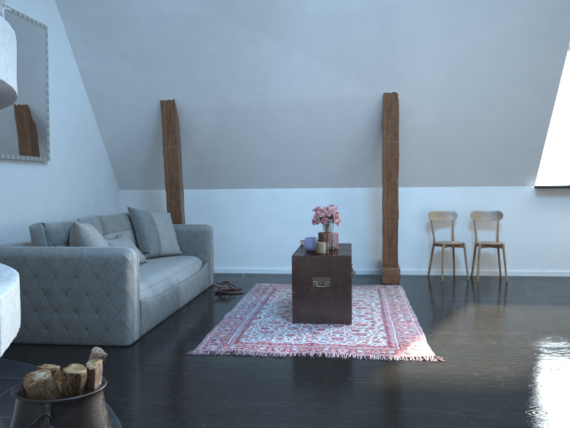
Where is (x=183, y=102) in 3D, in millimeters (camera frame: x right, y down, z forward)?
(-1026, -1129, 6234)

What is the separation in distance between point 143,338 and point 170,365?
2.24 ft

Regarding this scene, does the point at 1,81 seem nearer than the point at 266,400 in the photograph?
Yes

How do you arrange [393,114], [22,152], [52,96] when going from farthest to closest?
[393,114]
[52,96]
[22,152]

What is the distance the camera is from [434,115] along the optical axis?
6.13 metres

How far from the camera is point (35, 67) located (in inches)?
203

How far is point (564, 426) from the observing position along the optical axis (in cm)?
264

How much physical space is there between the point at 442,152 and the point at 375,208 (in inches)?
37.2

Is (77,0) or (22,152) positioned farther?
(77,0)

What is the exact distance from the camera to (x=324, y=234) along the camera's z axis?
4812mm

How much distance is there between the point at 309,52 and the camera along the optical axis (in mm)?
5748

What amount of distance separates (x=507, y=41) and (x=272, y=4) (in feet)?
6.90

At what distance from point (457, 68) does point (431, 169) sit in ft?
3.95

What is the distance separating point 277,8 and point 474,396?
3766 millimetres

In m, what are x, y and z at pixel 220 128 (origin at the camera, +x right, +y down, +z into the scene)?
(-0.67, -0.89, 6.42)

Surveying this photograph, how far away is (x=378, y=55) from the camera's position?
5720mm

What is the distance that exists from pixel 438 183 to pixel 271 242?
75.9 inches

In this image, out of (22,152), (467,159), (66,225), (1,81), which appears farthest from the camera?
(467,159)

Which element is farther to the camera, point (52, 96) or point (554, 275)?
point (554, 275)

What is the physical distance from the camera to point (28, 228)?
202 inches

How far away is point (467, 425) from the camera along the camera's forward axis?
264 centimetres

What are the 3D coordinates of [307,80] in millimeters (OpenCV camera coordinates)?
(212, -1282, 5958)

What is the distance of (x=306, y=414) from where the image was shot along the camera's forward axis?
9.07 feet
